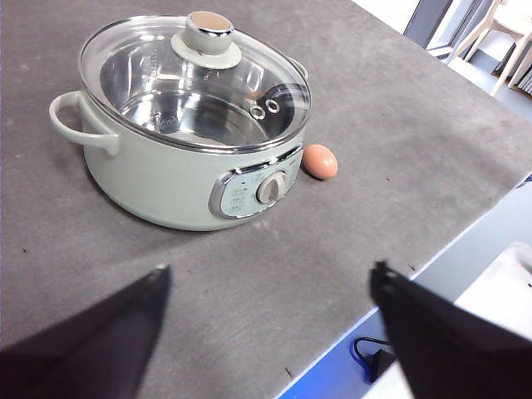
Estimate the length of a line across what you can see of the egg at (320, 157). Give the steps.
Real size ≈ 5.0 cm
Edge pixels: (317, 178), (323, 145)
Size in pixels = √((323 - 317)² + (178 - 145)²) = 34 px
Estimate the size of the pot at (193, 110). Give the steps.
Real size ≈ 24.5 cm
Edge pixels: (80, 55), (291, 185)
Size in pixels = √((291 - 80)² + (185 - 55)²) = 248 px
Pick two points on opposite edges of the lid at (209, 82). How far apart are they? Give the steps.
Real size ≈ 23.7 cm
Edge pixels: (82, 82), (305, 82)
Size in pixels = 305 - 82 = 223 px
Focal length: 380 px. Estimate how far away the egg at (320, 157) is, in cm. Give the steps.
Depth = focal length · real size / size in pixels = 380 · 5.0 / 34 = 55.9 cm
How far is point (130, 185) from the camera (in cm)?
37.1
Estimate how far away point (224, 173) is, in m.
0.348
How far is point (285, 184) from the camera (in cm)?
40.1
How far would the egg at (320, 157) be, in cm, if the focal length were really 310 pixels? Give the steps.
Depth = focal length · real size / size in pixels = 310 · 5.0 / 34 = 45.6 cm
